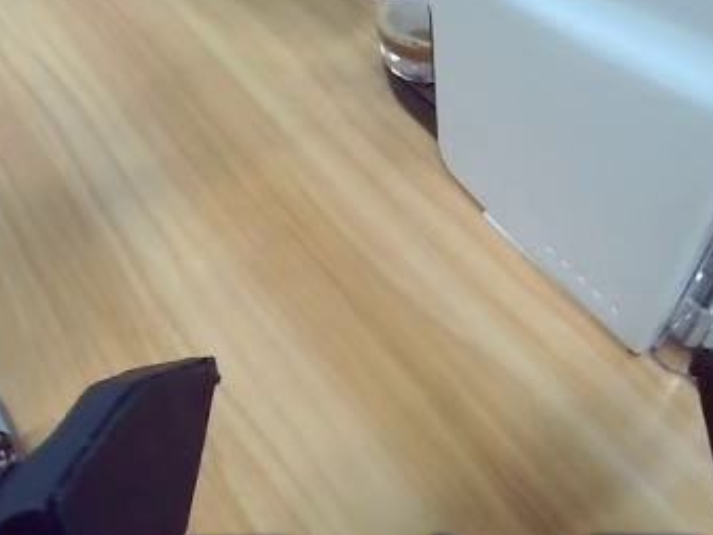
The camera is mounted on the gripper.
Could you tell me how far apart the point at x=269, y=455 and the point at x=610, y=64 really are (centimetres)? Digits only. 21.7
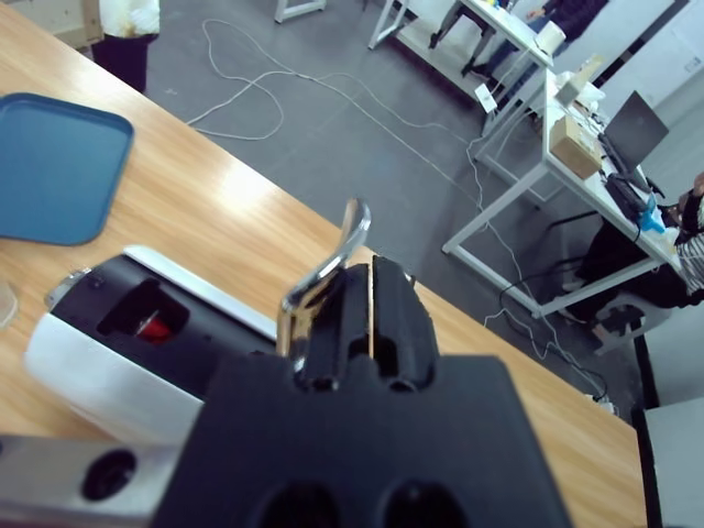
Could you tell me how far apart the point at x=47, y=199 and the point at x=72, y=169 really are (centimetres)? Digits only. 5.5
